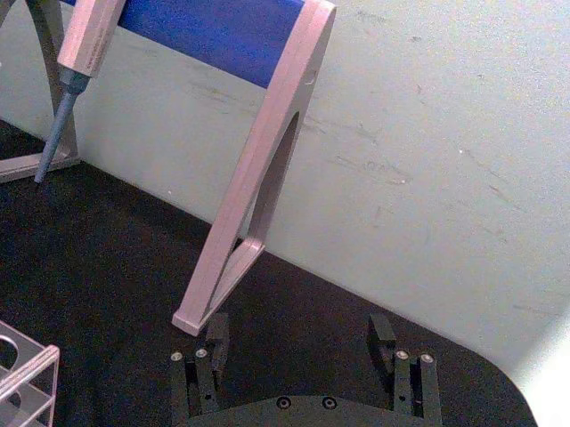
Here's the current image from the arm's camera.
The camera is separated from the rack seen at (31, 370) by 15.2 cm.
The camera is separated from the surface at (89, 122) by 47.1 cm.
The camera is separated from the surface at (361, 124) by 37.4 cm.
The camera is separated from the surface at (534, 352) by 39.9 cm.
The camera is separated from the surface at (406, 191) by 38.4 cm.
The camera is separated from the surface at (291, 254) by 44.3 cm.
